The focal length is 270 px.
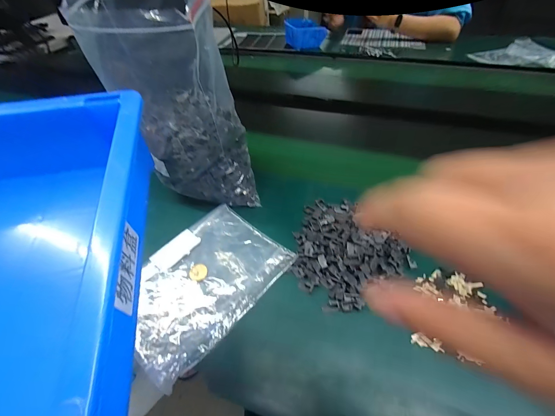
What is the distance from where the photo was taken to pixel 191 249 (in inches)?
16.44

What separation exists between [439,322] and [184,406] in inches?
41.73

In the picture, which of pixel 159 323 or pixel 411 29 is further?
pixel 411 29

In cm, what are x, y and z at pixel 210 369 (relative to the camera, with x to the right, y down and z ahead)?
(-7.7, 18.8, 31.8)

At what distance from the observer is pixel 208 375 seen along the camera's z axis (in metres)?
0.316

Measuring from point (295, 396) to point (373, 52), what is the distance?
40.60 inches

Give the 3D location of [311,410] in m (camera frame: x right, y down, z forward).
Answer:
(0.036, 0.216, 0.293)

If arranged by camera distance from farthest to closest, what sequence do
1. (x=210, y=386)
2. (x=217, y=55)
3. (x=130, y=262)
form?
(x=217, y=55), (x=210, y=386), (x=130, y=262)

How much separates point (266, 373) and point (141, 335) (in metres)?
0.166

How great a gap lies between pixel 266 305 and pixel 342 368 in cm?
11.3

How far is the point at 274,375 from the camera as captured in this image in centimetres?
31.5

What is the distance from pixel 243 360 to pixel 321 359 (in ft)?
0.301

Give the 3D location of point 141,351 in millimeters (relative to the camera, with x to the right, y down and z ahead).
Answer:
(-165, 174, 332)

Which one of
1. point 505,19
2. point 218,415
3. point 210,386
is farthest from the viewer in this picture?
point 505,19

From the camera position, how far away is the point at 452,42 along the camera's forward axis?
100.6 centimetres

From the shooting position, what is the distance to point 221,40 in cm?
106.9

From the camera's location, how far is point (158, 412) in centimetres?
86.9

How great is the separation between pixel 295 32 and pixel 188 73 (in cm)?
84.1

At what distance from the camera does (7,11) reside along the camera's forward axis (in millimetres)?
1058

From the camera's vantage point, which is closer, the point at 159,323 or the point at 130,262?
the point at 130,262

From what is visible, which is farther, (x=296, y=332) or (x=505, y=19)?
(x=505, y=19)

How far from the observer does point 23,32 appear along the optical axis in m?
1.135

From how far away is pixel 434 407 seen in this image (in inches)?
11.02
